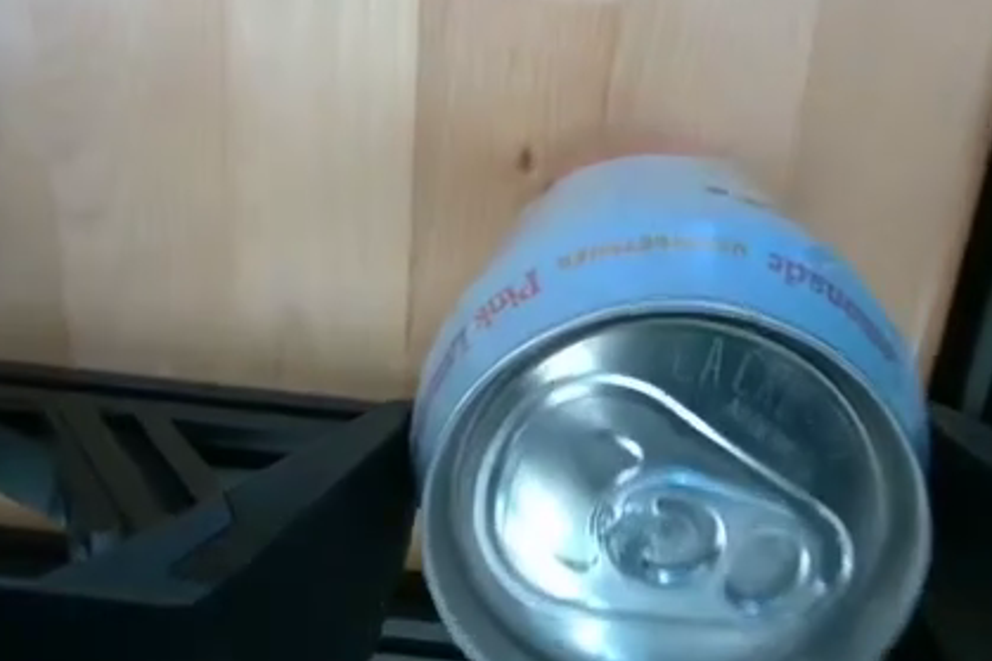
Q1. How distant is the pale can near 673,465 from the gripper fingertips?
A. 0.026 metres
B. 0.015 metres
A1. A.

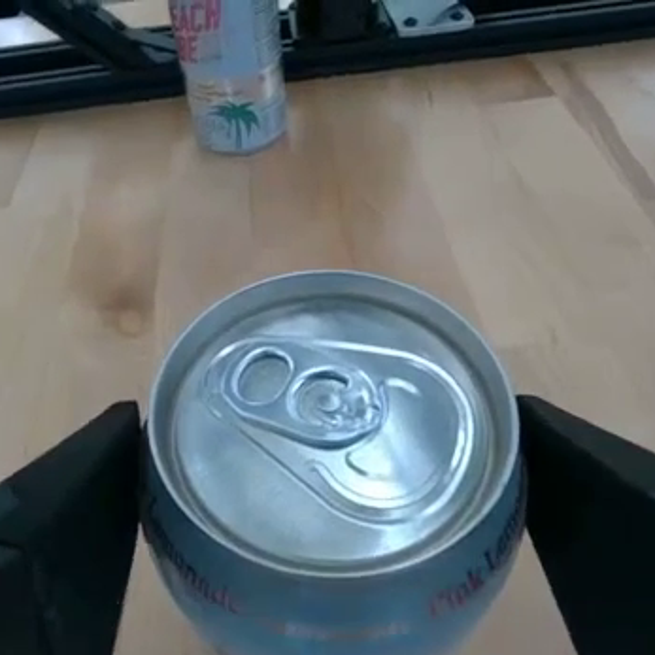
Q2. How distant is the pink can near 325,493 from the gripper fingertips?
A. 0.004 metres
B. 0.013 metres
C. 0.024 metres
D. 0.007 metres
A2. C.

